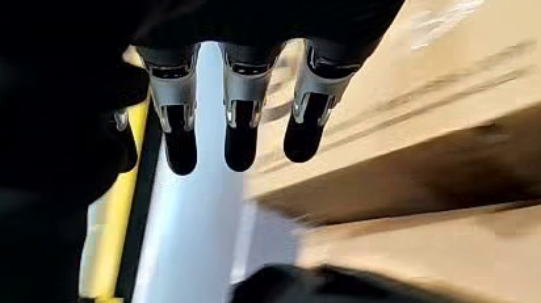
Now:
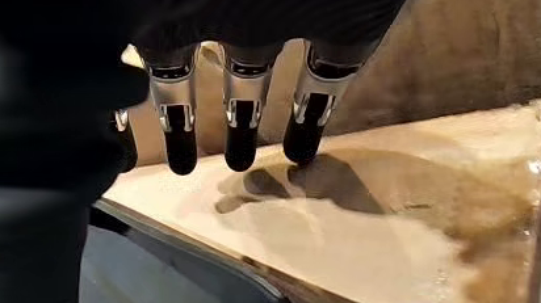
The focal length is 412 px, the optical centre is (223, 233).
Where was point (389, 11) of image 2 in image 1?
on the gripper
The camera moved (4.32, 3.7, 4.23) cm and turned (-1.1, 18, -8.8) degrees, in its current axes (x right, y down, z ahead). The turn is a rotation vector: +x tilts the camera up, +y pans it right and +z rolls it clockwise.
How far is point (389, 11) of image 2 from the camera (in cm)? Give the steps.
In image 1: it moves with the camera, so can't triangulate
Depth by eye ≈ 8.5 cm
